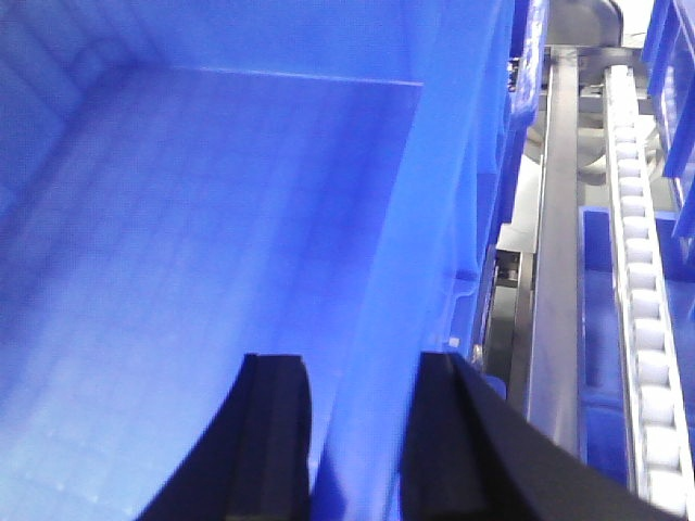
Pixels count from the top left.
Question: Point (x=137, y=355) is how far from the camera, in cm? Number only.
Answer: 28.0

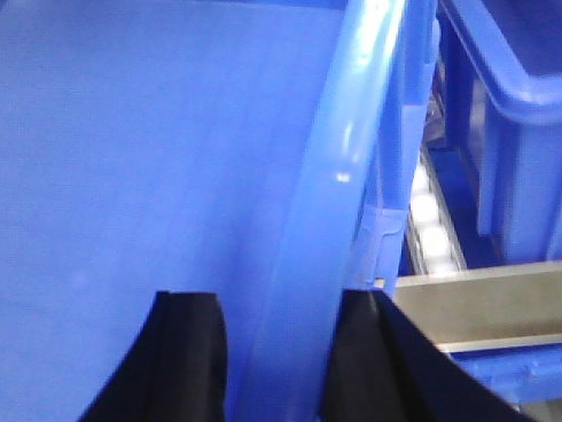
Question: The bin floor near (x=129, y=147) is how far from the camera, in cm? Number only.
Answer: 31.4

